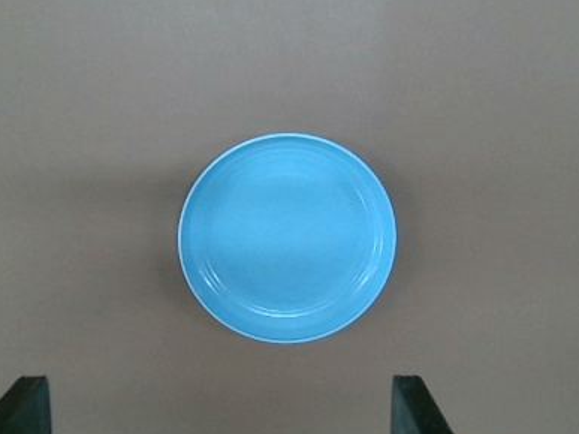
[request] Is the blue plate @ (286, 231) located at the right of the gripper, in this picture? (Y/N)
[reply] Y
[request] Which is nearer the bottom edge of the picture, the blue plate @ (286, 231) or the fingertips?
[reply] the fingertips
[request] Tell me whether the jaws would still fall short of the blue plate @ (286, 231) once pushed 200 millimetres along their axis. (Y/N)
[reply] Y
